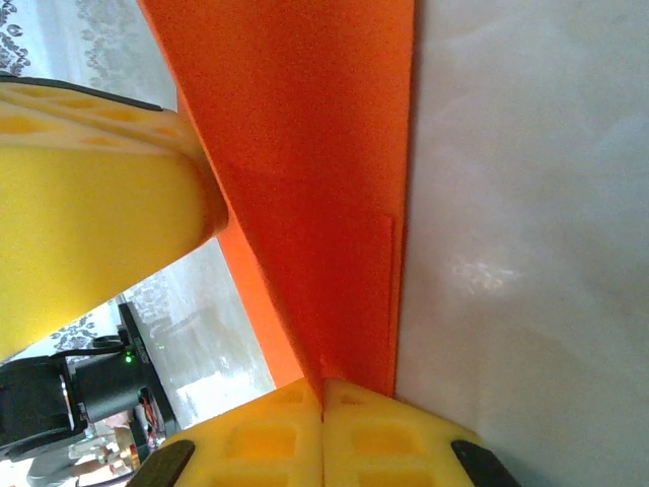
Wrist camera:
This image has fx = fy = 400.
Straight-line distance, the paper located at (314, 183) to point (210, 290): 12 cm.
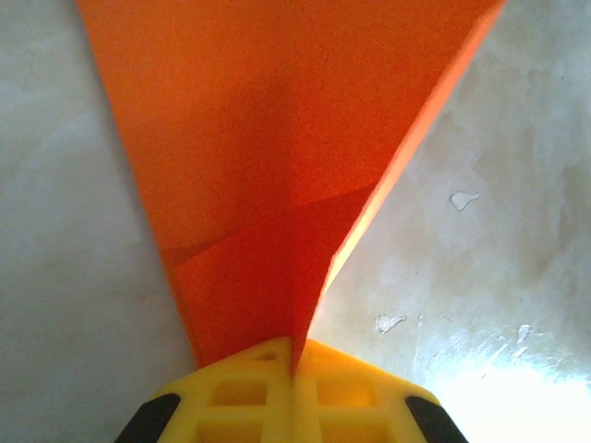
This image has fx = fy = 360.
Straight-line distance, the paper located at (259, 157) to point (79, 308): 5 cm.
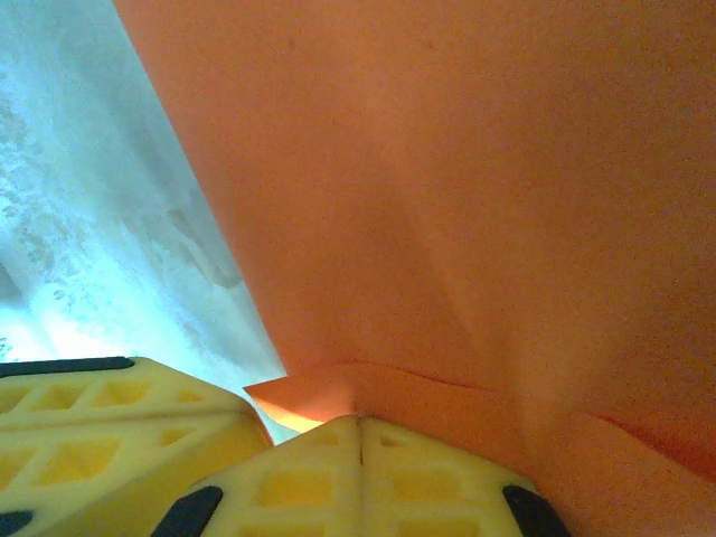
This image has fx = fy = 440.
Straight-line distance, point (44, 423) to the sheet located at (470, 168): 8 cm.
